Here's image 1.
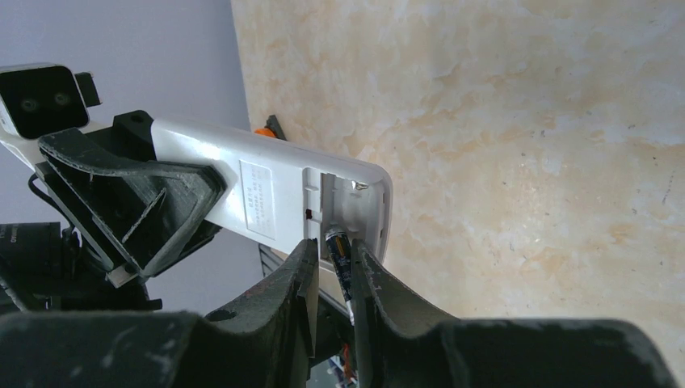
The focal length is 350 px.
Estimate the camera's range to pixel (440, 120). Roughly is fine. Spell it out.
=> Twenty-nine centimetres.
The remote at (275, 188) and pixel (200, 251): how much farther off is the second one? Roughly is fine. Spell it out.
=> Fifty-five centimetres.
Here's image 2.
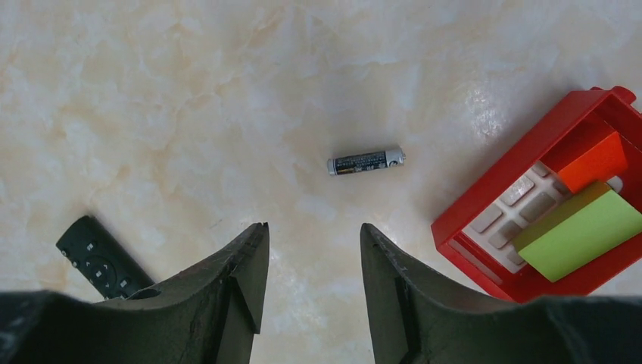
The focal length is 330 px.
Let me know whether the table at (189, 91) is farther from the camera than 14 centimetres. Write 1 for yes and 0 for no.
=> 1
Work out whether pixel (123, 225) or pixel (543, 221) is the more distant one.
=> Pixel (123, 225).
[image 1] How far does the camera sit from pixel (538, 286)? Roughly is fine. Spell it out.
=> Twenty-five centimetres.
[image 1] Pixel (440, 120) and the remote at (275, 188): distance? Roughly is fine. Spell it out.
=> Nineteen centimetres.
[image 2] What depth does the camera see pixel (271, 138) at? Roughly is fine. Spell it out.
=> Twenty centimetres.
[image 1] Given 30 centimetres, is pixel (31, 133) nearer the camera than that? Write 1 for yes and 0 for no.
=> 1
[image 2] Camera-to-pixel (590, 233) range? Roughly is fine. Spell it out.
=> Fifteen centimetres.
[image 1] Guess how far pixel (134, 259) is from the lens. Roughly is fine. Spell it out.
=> Nineteen centimetres.
